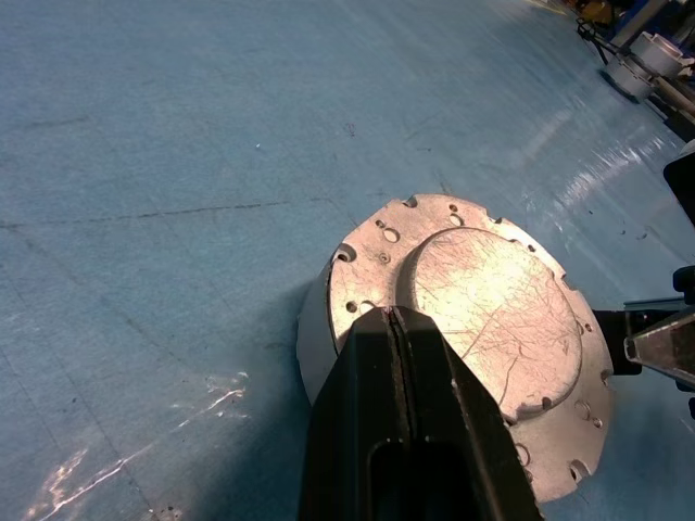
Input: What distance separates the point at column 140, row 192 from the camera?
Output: around 14.9 centimeters
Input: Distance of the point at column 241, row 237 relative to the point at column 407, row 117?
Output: around 16.5 centimeters
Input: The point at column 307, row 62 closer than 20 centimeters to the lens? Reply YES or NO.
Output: NO
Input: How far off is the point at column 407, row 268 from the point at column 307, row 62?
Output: around 18.8 centimeters
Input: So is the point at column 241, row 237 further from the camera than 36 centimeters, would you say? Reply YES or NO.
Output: NO
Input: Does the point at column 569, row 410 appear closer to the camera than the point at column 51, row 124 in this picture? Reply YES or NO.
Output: YES
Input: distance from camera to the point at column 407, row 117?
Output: around 27.7 centimeters
